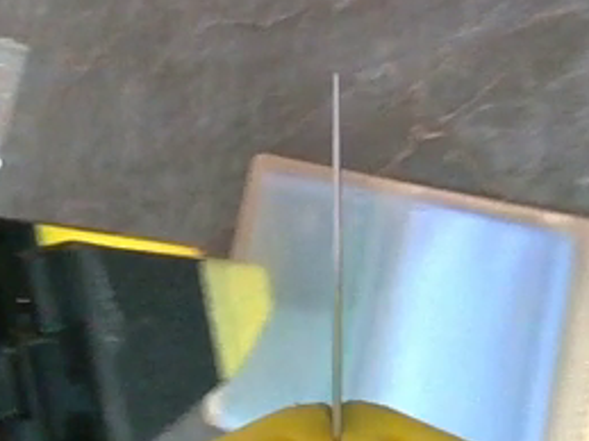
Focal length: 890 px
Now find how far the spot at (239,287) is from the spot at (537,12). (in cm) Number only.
12.2
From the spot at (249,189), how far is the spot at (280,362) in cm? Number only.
7.0
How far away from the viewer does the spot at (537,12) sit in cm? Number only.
26.0
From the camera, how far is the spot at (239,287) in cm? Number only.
27.1
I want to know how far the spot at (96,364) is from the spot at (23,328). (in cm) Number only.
2.5
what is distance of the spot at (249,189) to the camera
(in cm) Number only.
35.6
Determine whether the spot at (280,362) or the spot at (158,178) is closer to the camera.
spot at (280,362)
